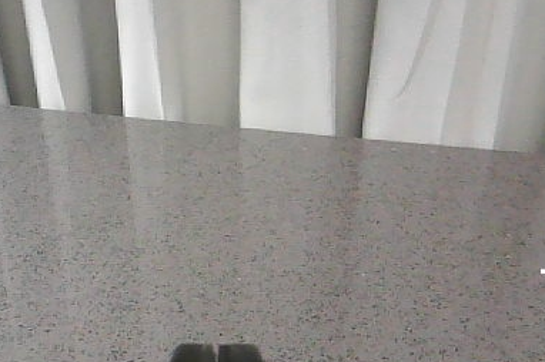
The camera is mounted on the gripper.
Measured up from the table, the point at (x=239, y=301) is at 0.0 cm.
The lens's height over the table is 30.5 cm.
